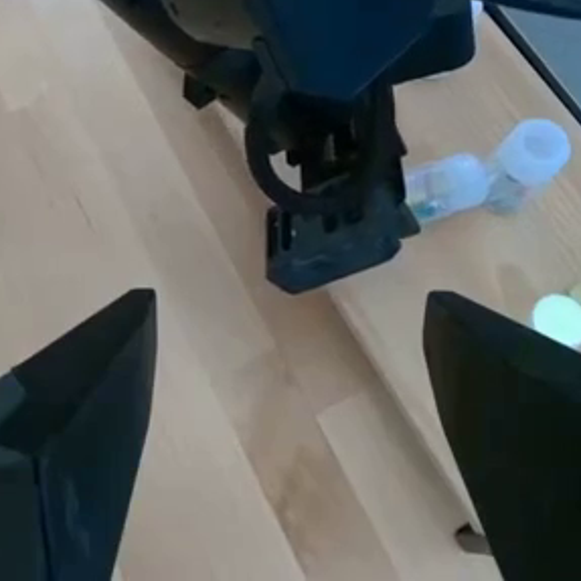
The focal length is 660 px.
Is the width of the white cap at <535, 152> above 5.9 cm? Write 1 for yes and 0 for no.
0
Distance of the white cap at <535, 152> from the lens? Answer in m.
0.347
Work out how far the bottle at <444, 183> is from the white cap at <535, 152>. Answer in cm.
5.2
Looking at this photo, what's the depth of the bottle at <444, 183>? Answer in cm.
38.0
